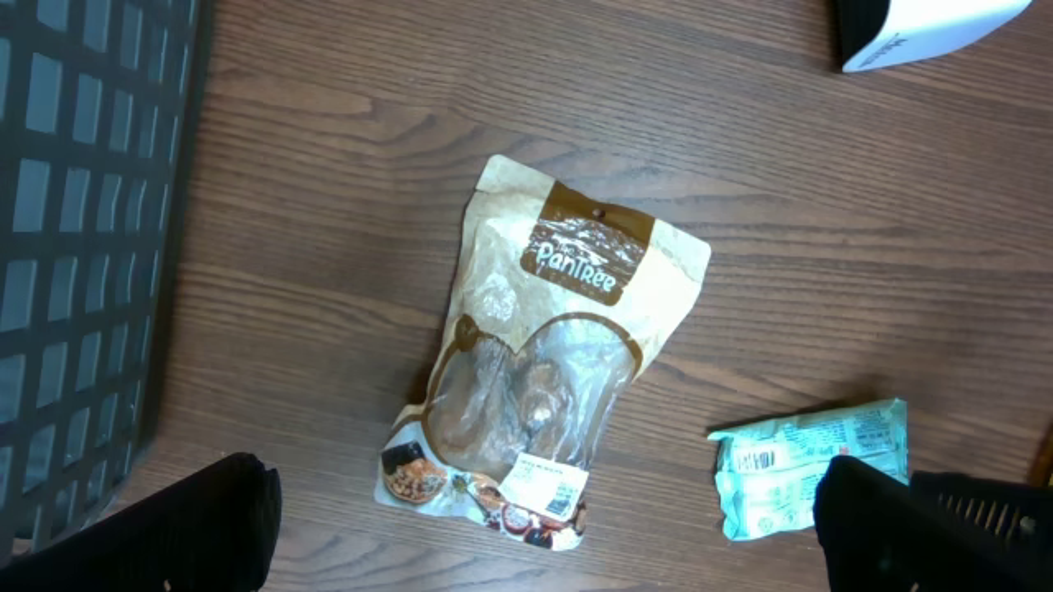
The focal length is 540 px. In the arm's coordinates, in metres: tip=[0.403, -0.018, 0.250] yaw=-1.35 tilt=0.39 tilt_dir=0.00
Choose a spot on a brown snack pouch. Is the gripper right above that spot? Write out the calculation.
Brown snack pouch: at (579, 272)
Where the gripper would land: (492, 322)
Gap right in the image ~ 0.053 m
Gap up in the image ~ 0.031 m
Image right, in the arm's axes = (cos(yaw), sin(yaw)) = (cos(-1.35), sin(-1.35)) = (0.219, -0.976)
Image up, in the arm's axes = (-sin(yaw), cos(yaw)) = (0.976, 0.219)
Move = gap right * image right + gap up * image up = 0.053 * (0.219, -0.976) + 0.031 * (0.976, 0.219) = (0.042, -0.045) m
Target = tip + move = (0.403, -0.018) + (0.042, -0.045) = (0.445, -0.063) m
Length of the move = sqrt(0.042**2 + (-0.045)**2) = 0.062 m
Lined up (within 0.02 m)? 0.062 >= 0.02, so no
